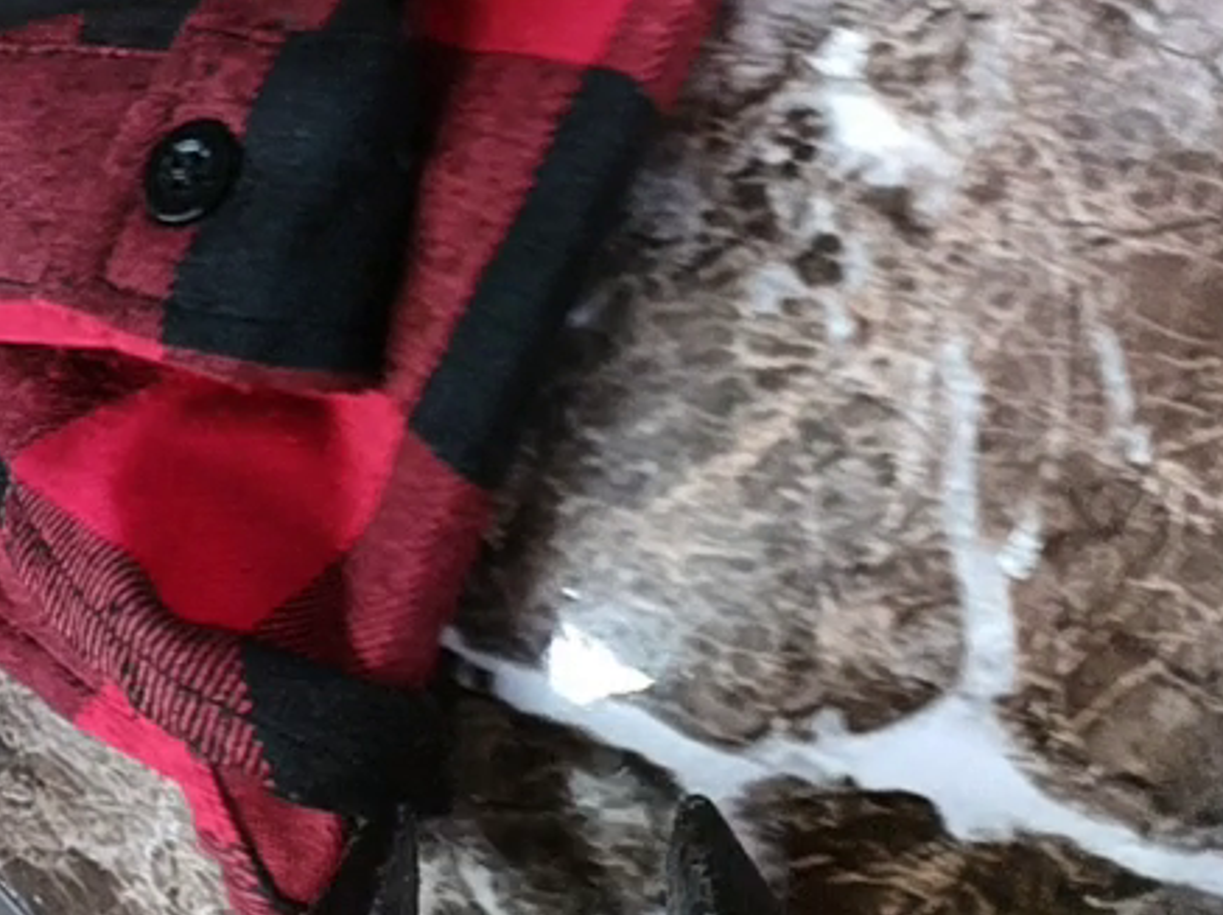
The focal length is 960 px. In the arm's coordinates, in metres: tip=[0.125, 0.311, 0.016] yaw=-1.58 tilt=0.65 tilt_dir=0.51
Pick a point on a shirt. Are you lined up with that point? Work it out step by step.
Shirt: at (146, 314)
Spot straight below the gripper: (569, 812)
Gap right in the picture ≈ -0.038 m
Gap up in the picture ≈ 0.056 m
Picture right, in the arm's axes = (cos(yaw), sin(yaw)) = (cos(-1.58), sin(-1.58)) = (-0.009, -1.000)
Picture up, in the arm's axes = (-sin(yaw), cos(yaw)) = (1.000, -0.009)
Move = gap right × picture right + gap up × picture up = -0.038 × (-0.009, -1.000) + 0.056 × (1.000, -0.009) = (0.056, 0.037) m
Goal = tip + move = (0.125, 0.311) + (0.056, 0.037) = (0.181, 0.348) m
Length of the move = √(0.056² + 0.037²) = 0.067 m
Lined up (within 0.02 m)? 0.067 ≥ 0.02, so no
